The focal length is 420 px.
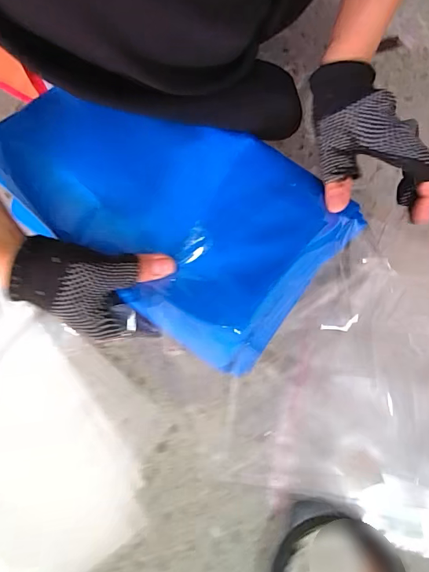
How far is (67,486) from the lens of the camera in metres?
0.403

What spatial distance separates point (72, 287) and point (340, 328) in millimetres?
249

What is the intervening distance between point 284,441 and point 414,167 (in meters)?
0.272

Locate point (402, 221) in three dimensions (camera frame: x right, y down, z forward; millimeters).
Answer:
(212, -73, 461)

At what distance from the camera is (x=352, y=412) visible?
382 mm

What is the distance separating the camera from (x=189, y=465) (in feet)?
1.333

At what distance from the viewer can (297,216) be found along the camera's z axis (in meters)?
0.327

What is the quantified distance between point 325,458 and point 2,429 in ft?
1.034

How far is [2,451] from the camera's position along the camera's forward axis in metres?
0.420

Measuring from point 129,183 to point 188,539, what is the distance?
321 mm

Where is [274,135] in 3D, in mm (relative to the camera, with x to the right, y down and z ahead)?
(58, -145, 397)

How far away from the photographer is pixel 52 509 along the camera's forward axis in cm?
39.9

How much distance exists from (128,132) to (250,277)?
0.166 m

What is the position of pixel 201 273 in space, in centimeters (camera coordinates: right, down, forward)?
(-1.0, -0.9, 31.6)

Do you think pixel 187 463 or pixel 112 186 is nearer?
pixel 112 186

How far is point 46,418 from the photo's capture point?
16.82 inches

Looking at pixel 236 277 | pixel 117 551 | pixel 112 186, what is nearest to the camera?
pixel 236 277

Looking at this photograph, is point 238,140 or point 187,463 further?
point 187,463

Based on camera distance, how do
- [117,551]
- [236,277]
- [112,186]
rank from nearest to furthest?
[236,277], [112,186], [117,551]

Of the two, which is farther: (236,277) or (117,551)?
(117,551)

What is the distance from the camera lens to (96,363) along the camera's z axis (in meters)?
0.442

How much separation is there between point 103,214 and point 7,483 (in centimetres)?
27.4

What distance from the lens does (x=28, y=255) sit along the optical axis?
11.92 inches
